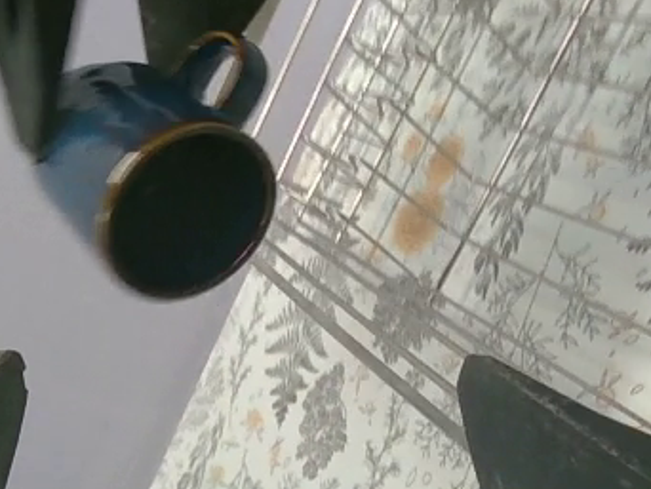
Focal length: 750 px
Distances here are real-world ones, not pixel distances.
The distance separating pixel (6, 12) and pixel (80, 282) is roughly 392 millimeters.
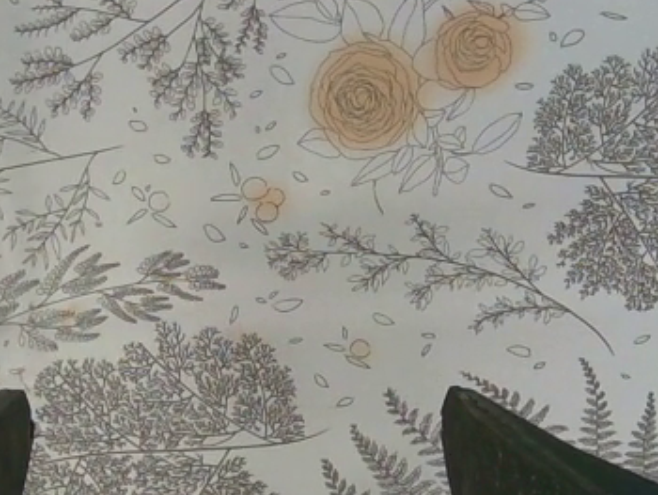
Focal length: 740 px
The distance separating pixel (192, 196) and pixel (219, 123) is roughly 29 millimeters.
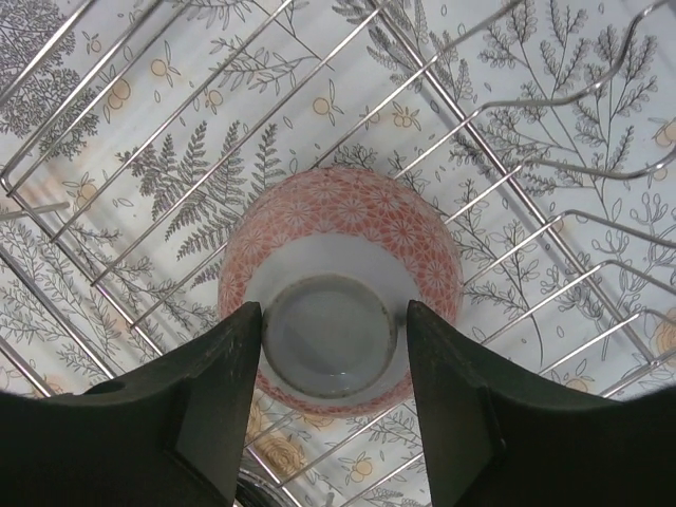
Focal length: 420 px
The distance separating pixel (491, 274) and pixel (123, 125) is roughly 214 millimeters.
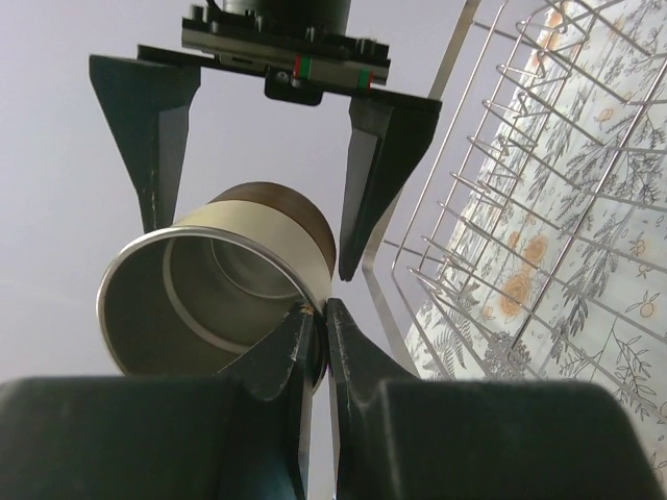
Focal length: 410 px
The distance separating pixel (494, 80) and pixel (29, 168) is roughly 598 millimeters.
